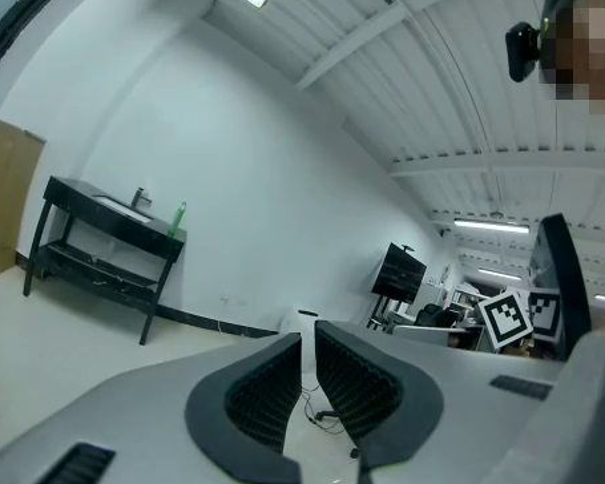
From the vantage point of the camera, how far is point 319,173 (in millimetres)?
2133

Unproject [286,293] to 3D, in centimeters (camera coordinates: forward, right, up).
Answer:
(219.9, -17.7, -56.9)

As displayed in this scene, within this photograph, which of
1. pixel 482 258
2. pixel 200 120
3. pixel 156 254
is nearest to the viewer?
pixel 156 254

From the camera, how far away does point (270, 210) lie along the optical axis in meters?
1.931

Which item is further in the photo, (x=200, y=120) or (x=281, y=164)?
(x=281, y=164)

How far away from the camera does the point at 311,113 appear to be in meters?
1.939

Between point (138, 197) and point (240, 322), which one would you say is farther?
point (240, 322)

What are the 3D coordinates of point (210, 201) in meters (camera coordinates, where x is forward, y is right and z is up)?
(1.641, -0.800, 0.346)

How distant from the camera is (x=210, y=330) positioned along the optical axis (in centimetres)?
182.7

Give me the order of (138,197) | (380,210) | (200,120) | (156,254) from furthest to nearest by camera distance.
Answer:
(380,210) > (200,120) > (138,197) > (156,254)

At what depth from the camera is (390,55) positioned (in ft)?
3.932

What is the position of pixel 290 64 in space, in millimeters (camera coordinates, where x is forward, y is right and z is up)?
(1664, -135, 1861)

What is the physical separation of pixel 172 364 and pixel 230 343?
2.056 metres

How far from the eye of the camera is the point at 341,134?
2180mm

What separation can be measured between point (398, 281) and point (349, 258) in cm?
80.4

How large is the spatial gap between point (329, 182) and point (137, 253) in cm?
199.7

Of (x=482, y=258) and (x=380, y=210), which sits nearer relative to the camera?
(x=380, y=210)

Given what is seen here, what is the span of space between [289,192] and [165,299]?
1554 millimetres

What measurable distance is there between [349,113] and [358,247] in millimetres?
1729

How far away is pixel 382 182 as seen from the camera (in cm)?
267.1

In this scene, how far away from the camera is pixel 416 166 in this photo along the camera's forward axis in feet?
7.703

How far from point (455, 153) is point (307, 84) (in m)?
1.871

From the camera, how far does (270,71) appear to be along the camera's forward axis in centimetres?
162.0
